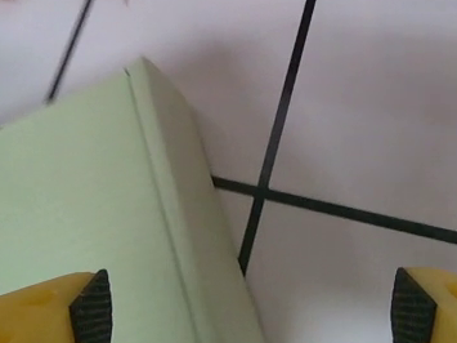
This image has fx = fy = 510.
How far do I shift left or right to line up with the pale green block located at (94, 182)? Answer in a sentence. Lining my fingers up with the pale green block located at (94, 182) takes a sideways move of 0.04 m left.
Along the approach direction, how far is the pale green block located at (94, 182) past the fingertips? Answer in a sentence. The axial distance from the jaws to the pale green block located at (94, 182) is 0.05 m.
